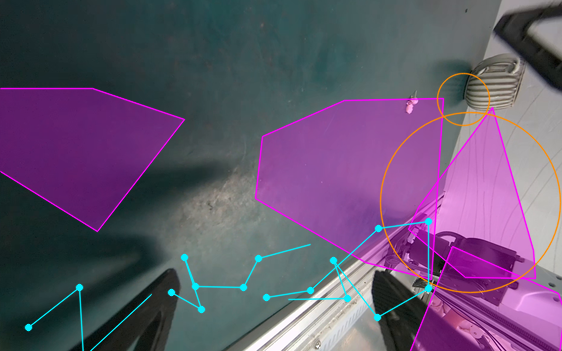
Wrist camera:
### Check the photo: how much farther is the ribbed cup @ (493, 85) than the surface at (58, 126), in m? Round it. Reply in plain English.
It's 0.33 metres deeper.

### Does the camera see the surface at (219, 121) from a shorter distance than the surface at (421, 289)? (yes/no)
yes

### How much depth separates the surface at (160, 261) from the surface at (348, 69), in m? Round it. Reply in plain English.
0.05 metres more distance.

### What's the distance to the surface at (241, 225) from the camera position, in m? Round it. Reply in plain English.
The camera is 0.13 metres from the surface at (241, 225).

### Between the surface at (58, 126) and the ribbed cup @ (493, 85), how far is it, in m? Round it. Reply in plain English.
0.61 metres

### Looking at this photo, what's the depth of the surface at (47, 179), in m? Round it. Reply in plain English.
Around 0.07 metres.

